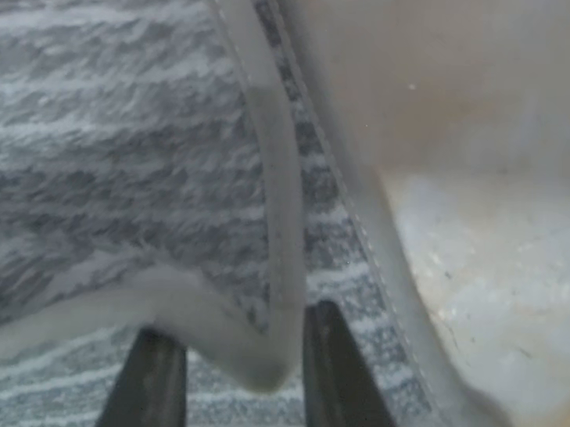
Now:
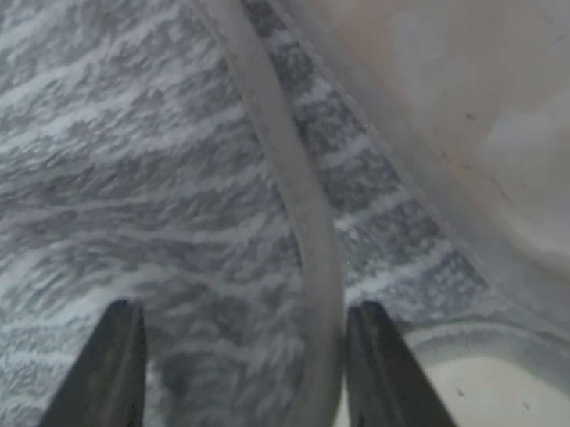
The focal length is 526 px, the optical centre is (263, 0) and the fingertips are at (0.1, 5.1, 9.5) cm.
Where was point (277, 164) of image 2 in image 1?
[277, 268]
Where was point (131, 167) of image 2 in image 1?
[127, 228]
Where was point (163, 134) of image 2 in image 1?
[173, 209]
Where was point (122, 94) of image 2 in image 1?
[144, 163]
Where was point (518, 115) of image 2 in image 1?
[486, 285]
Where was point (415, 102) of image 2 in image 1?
[409, 249]
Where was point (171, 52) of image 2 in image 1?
[214, 145]
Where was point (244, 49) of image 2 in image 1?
[282, 161]
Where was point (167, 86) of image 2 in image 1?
[195, 170]
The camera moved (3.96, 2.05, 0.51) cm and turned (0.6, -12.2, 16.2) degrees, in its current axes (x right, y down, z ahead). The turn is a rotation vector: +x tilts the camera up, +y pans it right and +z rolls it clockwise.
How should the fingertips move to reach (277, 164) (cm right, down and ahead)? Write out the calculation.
Match in image 1: (277, 268)
Lens distortion: small
With the camera's turn undone = (277, 268) rotated by (-0.6, 12.2, -16.2) degrees = (471, 256)
Disparity in x = 471 - 277 = 194 px
Pixels from centre = 471 - 263 = 208 px
Depth = (focal length * move right - pixels from centre * move ahead) / disparity = (526 * 3.96 - 208 * 0.51) / 194 = (2082.96 - 106.08) / 194 = 1976.88 / 194 = 10.2 cm
Right of the camera ≈ 0.3 cm
Down from the camera ≈ 3.0 cm
Offset = (right, down, depth) - fingertips = (0.3, 3.0, 10.2) - (0.1, 5.1, 9.5) = (0.2, -2.1, 0.7) cm
Between the fingers? no
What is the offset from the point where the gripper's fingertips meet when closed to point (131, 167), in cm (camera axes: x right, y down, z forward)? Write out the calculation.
Match in image 1: (127, 228)
Lens distortion: small
With the camera's turn undone = (127, 228) rotated by (-0.6, 12.2, -16.2) degrees = (308, 243)
Disparity in x = 308 - 131 = 177 px
Pixels from centre = 308 - 263 = 45 px
Depth = (focal length * move right - pixels from centre * move ahead) / disparity = (526 * 3.96 - 45 * 0.51) / 177 = (2082.96 - 22.95) / 177 = 2060.01 / 177 = 11.6 cm
Right of the camera ≈ -2.9 cm
Down from the camera ≈ 3.4 cm
Offset = (right, down, depth) - fingertips = (-2.9, 3.4, 11.6) - (0.1, 5.1, 9.5) = (-3.0, -1.7, 2.1) cm
Between the fingers? no
